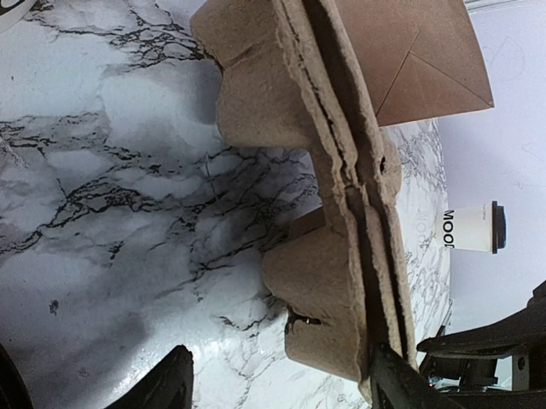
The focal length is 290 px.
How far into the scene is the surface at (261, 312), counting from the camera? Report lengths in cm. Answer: Maybe 14.7 cm.
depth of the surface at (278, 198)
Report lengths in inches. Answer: 6.3 in from the camera.
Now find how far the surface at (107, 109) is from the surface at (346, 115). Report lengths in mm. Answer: Just about 88 mm.
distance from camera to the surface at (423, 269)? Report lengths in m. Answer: The depth is 0.380 m.
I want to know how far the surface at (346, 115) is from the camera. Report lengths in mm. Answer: Roughly 77 mm from the viewpoint.
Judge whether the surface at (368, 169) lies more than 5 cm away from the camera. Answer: Yes
